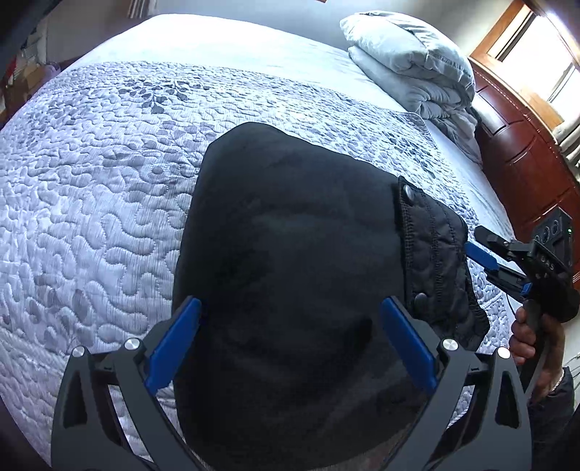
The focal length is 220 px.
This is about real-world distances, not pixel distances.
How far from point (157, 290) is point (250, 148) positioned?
13.1 cm

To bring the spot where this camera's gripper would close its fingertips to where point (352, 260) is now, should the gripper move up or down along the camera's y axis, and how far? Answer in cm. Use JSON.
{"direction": "up", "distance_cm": 2.3}

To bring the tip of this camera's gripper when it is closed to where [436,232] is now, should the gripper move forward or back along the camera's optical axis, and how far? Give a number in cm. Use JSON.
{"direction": "forward", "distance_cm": 3.4}

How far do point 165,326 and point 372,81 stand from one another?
1147 mm

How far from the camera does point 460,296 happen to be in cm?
16.2

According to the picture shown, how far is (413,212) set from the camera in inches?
6.13

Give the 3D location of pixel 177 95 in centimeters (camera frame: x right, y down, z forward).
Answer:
(-19.8, -25.1, 28.7)

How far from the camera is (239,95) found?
34.9 cm

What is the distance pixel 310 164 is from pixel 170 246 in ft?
0.435

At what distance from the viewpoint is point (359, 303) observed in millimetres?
124

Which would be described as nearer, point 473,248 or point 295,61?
point 473,248

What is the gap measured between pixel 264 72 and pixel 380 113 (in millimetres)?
358

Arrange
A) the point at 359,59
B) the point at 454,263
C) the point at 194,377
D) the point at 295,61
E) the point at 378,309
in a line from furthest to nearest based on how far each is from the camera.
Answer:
the point at 359,59
the point at 295,61
the point at 454,263
the point at 378,309
the point at 194,377

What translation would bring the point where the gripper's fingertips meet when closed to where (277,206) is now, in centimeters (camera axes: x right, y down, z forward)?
(-0.8, -5.6, 0.3)

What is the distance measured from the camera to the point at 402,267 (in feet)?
0.457

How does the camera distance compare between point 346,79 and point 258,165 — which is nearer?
point 258,165

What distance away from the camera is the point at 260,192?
5.32 inches

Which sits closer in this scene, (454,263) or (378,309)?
(378,309)

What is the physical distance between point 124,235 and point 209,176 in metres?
0.099

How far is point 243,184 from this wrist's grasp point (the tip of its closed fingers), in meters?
0.077

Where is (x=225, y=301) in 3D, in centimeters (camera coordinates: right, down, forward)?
(-3.6, 3.3, 11.5)

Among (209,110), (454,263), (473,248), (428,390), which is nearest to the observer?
(428,390)

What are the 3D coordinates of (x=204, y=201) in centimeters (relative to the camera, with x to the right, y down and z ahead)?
(-5.8, -2.7, 13.9)

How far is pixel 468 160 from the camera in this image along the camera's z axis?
2.588 ft

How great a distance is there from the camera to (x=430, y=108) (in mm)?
741

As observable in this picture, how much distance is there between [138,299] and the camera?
0.140m

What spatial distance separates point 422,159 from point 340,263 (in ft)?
1.758
